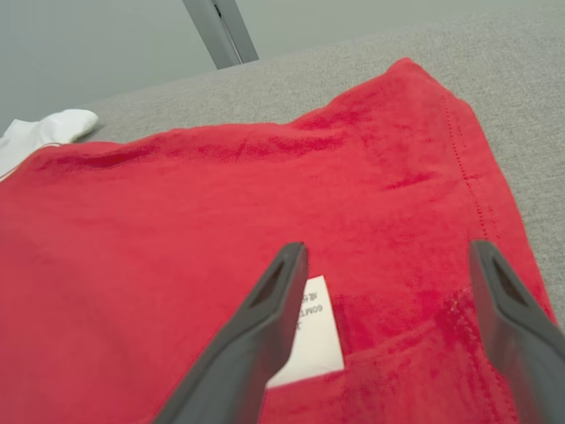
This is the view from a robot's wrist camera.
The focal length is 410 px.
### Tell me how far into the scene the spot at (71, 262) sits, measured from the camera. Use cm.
22.7 cm.

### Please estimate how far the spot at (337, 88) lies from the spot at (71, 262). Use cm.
18.5 cm.

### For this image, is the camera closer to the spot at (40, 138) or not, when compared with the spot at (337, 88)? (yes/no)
No.

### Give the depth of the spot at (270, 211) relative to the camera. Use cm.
20.3 cm.

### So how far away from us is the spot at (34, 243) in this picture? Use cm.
25.0 cm.

